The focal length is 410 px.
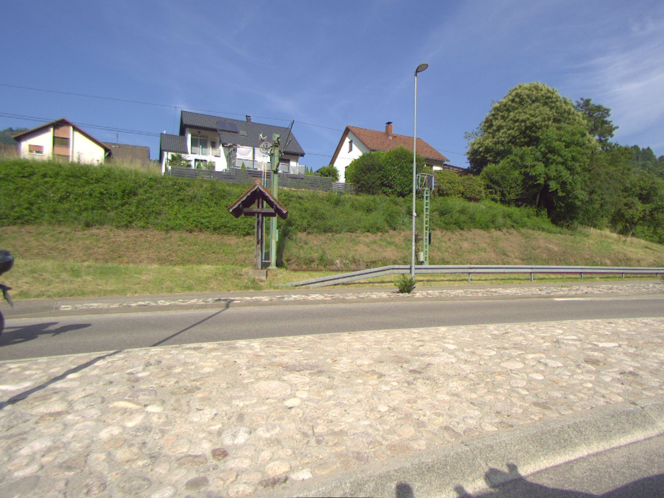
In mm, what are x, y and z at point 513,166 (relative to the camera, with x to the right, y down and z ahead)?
(19569, -8529, 43793)

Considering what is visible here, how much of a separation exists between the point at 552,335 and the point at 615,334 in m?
1.05

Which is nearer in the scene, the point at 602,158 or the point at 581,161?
the point at 581,161

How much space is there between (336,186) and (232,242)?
36.9 ft

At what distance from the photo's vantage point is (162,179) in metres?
29.1

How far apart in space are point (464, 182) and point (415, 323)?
124 ft

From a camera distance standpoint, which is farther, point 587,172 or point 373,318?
point 587,172

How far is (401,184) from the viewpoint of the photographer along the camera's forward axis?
3808cm

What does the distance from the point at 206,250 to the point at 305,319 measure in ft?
62.6

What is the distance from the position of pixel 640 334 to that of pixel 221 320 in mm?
6785

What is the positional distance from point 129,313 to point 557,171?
43.8 metres

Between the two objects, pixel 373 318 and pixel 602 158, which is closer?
pixel 373 318

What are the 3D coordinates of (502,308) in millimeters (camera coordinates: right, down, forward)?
(4073, 1381, 9711)

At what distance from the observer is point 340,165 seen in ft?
168

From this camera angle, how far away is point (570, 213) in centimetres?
4703

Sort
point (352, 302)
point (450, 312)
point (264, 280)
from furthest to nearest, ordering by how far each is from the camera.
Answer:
1. point (264, 280)
2. point (352, 302)
3. point (450, 312)

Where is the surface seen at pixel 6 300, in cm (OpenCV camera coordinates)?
(-436, 66, 552)

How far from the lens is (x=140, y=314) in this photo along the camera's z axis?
8.10m

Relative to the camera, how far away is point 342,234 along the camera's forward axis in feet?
101

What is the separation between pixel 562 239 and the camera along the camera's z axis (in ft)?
127

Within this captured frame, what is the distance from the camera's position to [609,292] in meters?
14.3

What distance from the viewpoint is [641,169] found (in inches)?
1965

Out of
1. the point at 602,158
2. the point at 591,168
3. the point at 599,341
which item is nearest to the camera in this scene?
the point at 599,341
